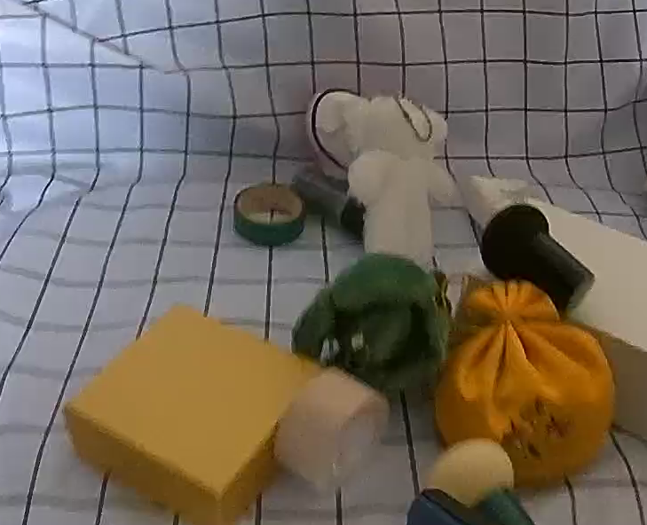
Operator: How far is pixel (428, 71) from where the picture was taken?
Robot: 488 mm
Operator: What's the camera depth reading for pixel (400, 401)?
Robot: 315 mm
Operator: How do pixel (30, 27) and pixel (193, 489) compare, which is closer to the camera?
Robot: pixel (193, 489)
Operator: From where this photo was taken, how far away is pixel (13, 96)?
Robot: 428 mm
Operator: How far does the camera sit from pixel (224, 421)?
Robot: 259 mm
Operator: does the camera sit more than 200 mm from pixel (366, 175)
Robot: yes
Operator: what's the real distance pixel (224, 421) to pixel (30, 27)
Robot: 313 mm
